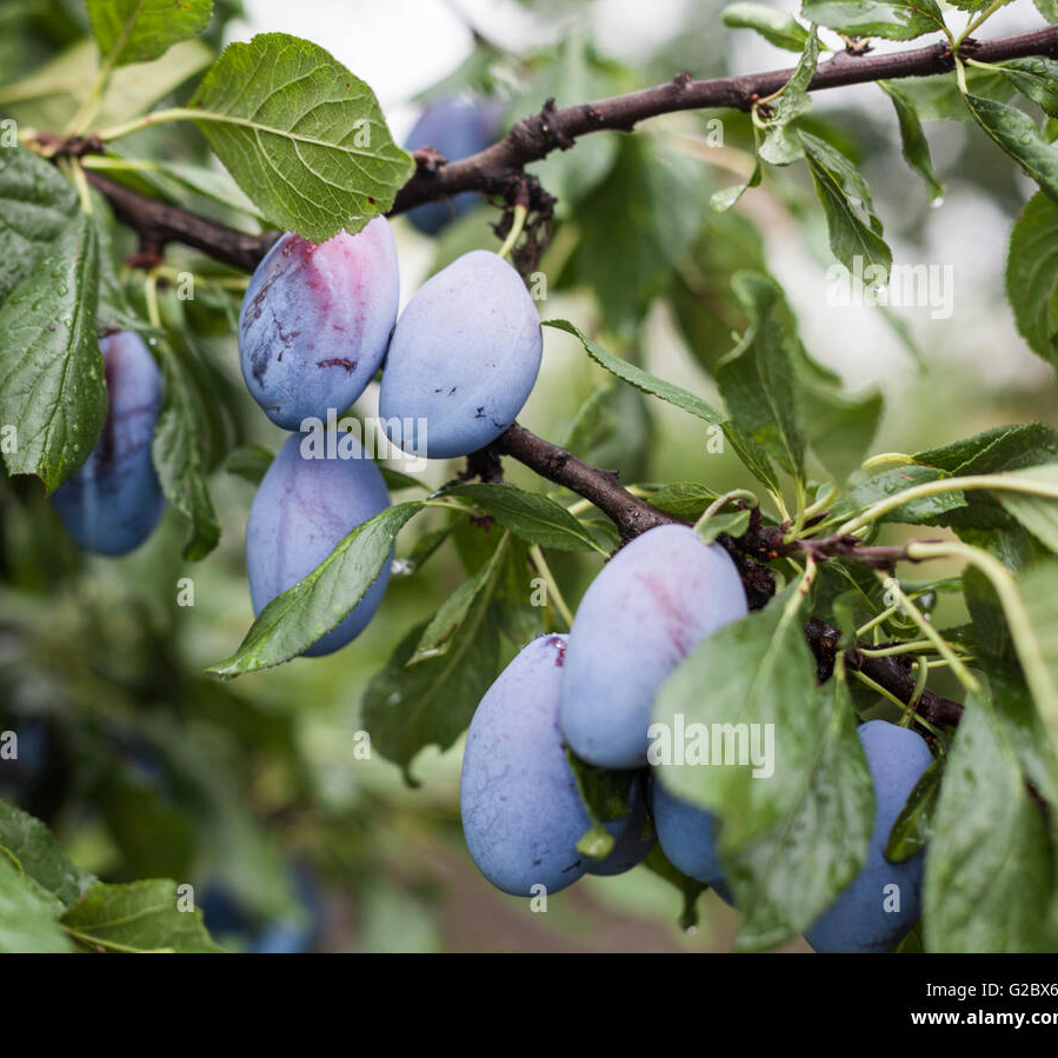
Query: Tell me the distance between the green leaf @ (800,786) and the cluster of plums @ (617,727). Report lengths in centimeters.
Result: Roughly 3.2cm.
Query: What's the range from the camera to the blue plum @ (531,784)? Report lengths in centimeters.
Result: That's 25.9cm.
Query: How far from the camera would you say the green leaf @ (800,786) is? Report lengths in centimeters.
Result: It's roughly 22.2cm from the lens.
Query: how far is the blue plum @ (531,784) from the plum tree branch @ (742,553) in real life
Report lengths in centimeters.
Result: They're about 6.0cm apart.
